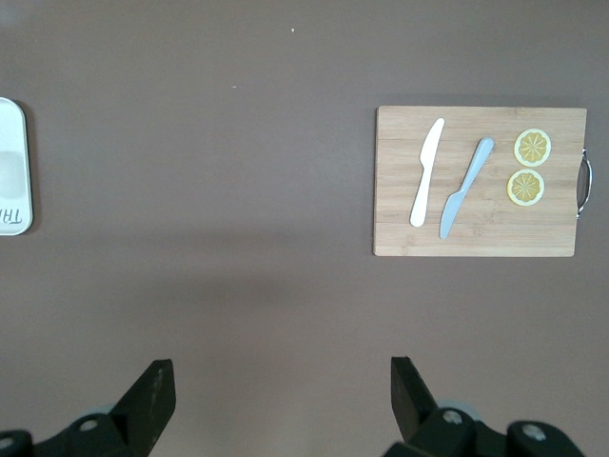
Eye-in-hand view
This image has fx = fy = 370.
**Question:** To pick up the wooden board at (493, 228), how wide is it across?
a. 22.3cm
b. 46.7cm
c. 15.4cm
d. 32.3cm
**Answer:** d. 32.3cm

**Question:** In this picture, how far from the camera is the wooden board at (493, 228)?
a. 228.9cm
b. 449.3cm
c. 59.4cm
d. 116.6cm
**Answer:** c. 59.4cm

